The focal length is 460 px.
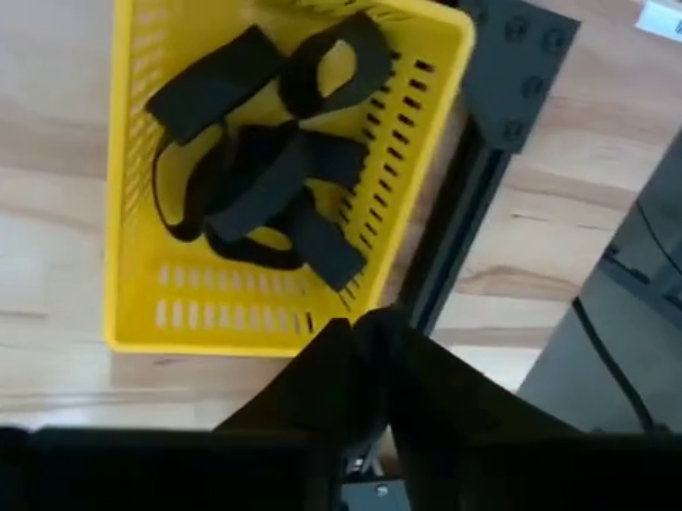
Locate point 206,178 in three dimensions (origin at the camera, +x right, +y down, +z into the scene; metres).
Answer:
(-0.059, -0.034, 0.200)

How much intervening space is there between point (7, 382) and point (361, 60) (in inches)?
9.98

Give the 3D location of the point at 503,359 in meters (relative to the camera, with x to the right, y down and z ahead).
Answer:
(0.123, 0.079, 0.354)

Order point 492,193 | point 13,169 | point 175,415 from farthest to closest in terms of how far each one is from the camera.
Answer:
point 175,415 > point 492,193 > point 13,169

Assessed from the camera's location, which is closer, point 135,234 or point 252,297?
point 135,234

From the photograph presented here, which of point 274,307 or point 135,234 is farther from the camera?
point 274,307

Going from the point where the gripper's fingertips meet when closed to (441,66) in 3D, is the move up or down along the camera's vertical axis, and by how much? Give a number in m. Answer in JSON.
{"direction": "up", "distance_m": 0.089}

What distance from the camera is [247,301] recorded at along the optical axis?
8.95 inches

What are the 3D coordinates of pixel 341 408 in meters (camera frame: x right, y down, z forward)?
(0.000, 0.022, 0.067)

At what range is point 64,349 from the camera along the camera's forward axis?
0.811ft

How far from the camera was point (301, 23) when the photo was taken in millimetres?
191

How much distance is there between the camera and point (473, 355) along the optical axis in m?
0.342

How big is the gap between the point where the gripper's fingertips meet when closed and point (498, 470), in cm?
6.0

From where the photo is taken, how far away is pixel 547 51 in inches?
8.10

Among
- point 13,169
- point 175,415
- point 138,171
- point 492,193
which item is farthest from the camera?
point 175,415

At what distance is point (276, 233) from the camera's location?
0.782 ft

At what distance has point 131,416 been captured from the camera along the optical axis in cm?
28.6

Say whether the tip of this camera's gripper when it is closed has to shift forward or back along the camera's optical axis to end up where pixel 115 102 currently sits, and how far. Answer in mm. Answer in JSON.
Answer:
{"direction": "forward", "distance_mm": 30}

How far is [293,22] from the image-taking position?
19.0 cm

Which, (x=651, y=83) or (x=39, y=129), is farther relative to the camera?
(x=651, y=83)

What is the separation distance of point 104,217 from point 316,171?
0.341 feet

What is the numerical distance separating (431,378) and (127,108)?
126 millimetres

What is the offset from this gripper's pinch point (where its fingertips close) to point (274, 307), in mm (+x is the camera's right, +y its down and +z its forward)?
(-39, 7, 120)

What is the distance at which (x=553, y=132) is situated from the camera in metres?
0.259

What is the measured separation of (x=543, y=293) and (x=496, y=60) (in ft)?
0.599

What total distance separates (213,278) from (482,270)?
169 mm
